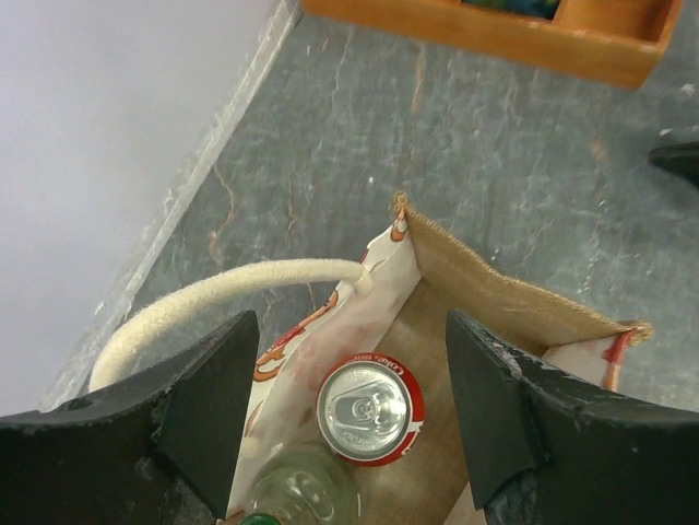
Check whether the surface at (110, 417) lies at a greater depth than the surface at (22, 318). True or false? False.
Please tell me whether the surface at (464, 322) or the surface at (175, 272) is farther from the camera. The surface at (175, 272) is deeper.
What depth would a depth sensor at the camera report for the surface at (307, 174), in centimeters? Close to 42 cm.
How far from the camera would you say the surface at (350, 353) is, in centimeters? It's about 33 cm away.
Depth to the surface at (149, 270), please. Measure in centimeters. Approximately 42 cm.
